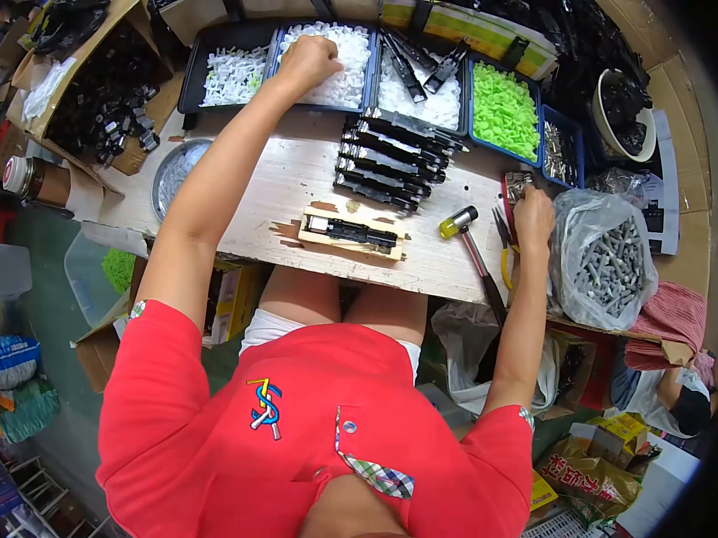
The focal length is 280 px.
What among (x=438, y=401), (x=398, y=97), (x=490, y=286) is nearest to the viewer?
(x=398, y=97)

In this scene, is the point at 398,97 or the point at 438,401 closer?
the point at 398,97

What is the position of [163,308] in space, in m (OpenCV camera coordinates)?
(-0.139, 0.030, 0.161)

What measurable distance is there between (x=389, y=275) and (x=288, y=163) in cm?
21.7

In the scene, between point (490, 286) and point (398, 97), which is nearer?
point (398, 97)

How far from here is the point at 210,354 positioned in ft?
2.972

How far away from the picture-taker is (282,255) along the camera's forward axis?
371mm

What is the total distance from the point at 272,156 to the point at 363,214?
161 mm

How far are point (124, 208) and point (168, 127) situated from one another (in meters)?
0.162

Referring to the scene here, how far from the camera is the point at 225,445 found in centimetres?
13.9

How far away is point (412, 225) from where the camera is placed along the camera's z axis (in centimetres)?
39.1

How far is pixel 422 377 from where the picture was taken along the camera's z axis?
3.520ft

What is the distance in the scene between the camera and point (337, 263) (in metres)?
0.380

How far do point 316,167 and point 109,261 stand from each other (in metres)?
1.143

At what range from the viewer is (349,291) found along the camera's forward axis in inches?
23.56

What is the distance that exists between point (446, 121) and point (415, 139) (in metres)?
0.089

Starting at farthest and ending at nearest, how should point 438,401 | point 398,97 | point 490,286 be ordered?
point 438,401
point 490,286
point 398,97

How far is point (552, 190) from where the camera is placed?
416mm

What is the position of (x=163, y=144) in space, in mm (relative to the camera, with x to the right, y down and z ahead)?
(-322, -212, 343)

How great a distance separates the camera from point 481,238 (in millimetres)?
407

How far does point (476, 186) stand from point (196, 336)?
42.3 cm

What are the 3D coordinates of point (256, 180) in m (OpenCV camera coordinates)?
(-0.148, -0.130, 0.370)
